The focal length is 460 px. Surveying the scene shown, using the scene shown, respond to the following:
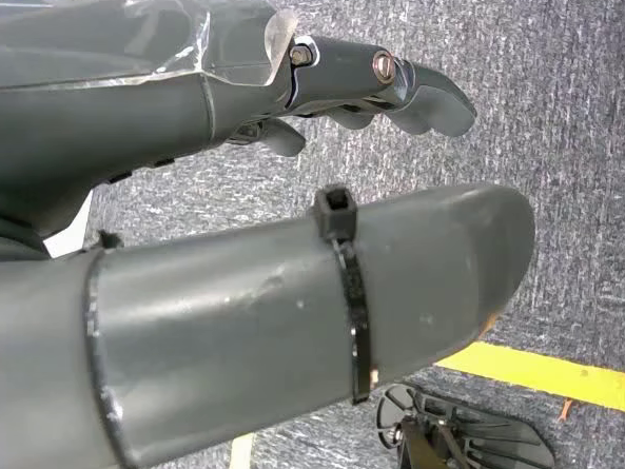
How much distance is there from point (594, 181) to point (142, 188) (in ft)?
3.179

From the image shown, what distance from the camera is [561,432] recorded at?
571 mm

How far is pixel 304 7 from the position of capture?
35.87 inches

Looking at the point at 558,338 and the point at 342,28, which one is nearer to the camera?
the point at 558,338

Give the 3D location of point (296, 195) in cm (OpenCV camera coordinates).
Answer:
(-2.8, -7.4, 87.1)

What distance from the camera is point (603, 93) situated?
1.922ft

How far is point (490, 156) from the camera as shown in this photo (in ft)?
2.185

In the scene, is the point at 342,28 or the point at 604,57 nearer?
the point at 604,57

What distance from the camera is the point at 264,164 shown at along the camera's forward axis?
3.033 feet

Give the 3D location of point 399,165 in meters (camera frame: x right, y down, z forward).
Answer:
(0.148, -0.115, 0.754)

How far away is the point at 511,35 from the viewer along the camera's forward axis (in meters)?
0.667

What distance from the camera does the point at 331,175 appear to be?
0.831 meters

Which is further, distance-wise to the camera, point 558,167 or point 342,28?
point 342,28

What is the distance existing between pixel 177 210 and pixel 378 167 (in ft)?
1.667

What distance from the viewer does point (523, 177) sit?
635 millimetres

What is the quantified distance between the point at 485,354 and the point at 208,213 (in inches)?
25.03

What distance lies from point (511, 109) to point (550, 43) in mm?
106

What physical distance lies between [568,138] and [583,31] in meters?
0.156

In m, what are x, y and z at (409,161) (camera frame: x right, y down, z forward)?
(0.162, -0.120, 0.744)

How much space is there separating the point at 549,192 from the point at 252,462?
0.712 meters

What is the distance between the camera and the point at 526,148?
63.7 cm
